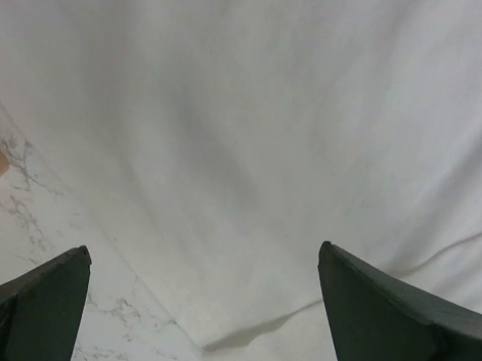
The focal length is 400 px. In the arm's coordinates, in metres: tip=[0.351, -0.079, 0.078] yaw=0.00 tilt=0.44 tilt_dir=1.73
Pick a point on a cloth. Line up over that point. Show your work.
Cloth: pixel (243, 111)
Spot straight below the gripper: (213, 185)
Gap right in the image ≈ 0.014 m
Gap up in the image ≈ 0.039 m
Image right, in the arm's axes = (cos(yaw), sin(yaw)) = (cos(0.00), sin(0.00)) = (1.000, 0.000)
Image up, in the arm's axes = (-sin(yaw), cos(yaw)) = (0.000, 1.000)
Move = gap right × image right + gap up × image up = 0.014 × (1.000, 0.000) + 0.039 × (0.000, 1.000) = (0.014, 0.039) m
Target = tip + move = (0.351, -0.079) + (0.014, 0.039) = (0.365, -0.040) m
Length of the move = √(0.014² + 0.039²) = 0.041 m
Lined up before moving (within 0.02 m)? 0.041 ≥ 0.02, so no
